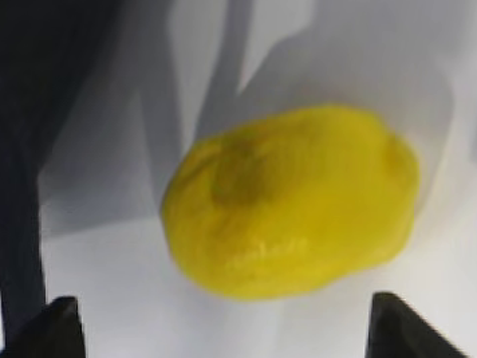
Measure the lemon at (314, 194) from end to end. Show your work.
Actual span ≈ 7.0 cm
Edges: (168, 243), (416, 161)
Span in the image = sqrt((416 - 168)^2 + (243 - 161)^2) = 261 px
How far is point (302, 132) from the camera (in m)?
0.160
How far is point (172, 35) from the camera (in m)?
0.221
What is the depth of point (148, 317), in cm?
23.8
